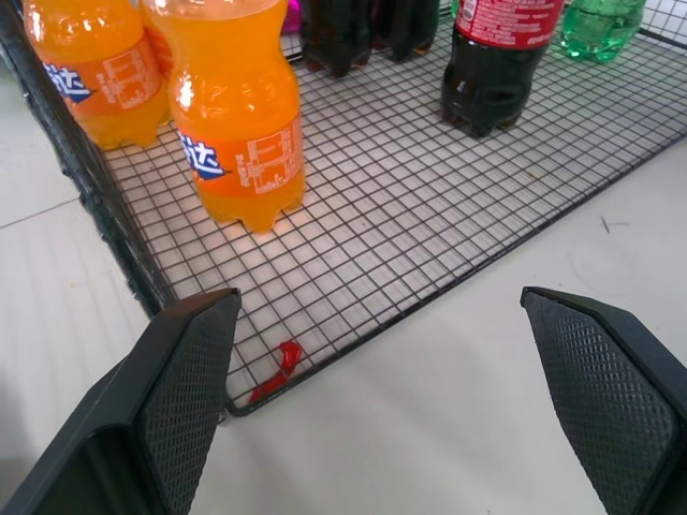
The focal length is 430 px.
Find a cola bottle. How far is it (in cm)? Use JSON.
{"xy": [501, 37], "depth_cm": 24.3}
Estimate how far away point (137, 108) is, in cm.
26.8
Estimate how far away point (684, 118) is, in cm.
31.7
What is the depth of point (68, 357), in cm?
19.8
